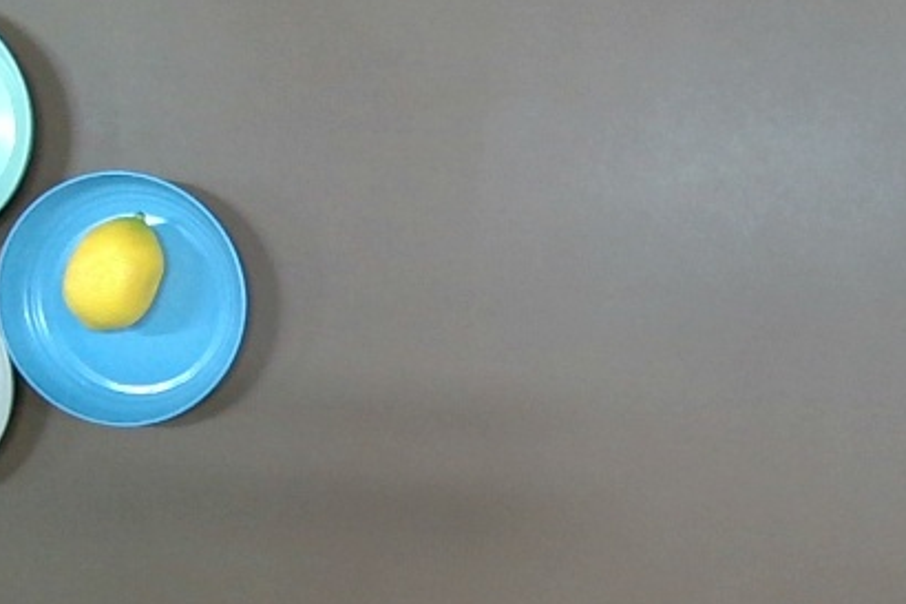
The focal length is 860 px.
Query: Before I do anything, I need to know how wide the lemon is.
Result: 8.0 cm
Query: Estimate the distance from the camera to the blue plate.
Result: 67.0 cm
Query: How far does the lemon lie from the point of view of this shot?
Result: 61.6 cm
